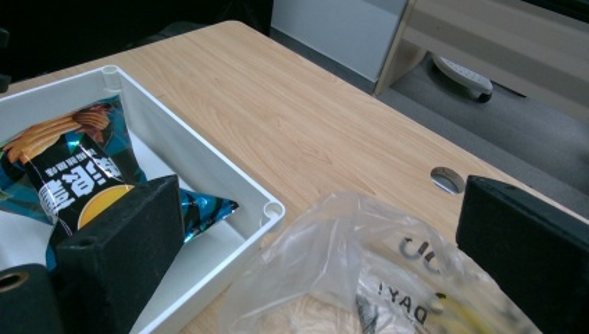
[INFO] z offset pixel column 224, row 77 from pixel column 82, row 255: 462 millimeters
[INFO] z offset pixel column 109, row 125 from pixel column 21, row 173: 49 millimeters
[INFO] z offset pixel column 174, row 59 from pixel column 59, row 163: 319 millimeters
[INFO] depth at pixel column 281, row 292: 251 millimeters
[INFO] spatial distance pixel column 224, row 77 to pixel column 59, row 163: 342 millimeters
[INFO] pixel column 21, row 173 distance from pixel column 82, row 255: 235 millimeters
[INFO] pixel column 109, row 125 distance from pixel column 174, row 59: 307 millimeters
